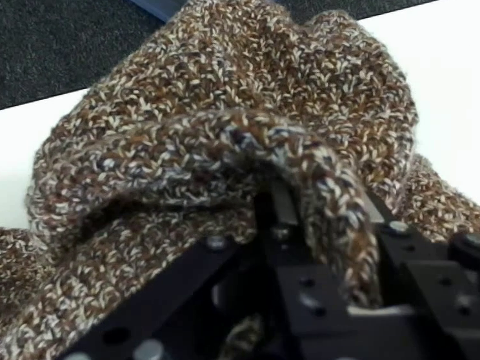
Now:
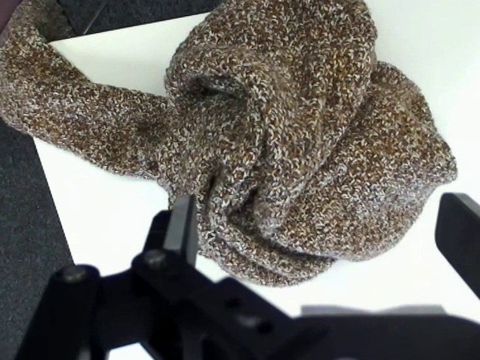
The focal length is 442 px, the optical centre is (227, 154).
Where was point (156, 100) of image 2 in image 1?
[7, 237]
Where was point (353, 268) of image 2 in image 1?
out of view
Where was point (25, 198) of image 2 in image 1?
out of view
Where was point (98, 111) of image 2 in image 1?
out of view
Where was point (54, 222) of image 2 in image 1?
out of view
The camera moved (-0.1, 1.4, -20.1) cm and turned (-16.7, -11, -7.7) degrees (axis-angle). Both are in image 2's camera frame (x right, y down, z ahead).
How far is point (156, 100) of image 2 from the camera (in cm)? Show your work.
In image 1: (7, 237)
Lens distortion: small
With the camera's turn undone = (7, 237) rotated by (16.7, 11, 7.7) degrees = (105, 83)
Disparity in x = 105 - 156 = -51 px
Pixels from centre = 105 - 227 = -122 px
Depth = (focal length * move right - pixels from centre * move ahead) / disparity = (442 * (-0.1) - (-122) * (-20.1)) / (-51) = (-44.2 - 2452.2) / (-51) = -2496.4 / (-51) = 48.9 cm
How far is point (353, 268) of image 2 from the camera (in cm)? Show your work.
In image 1: out of view, so can't triangulate
Depth ~ 57.4 cm
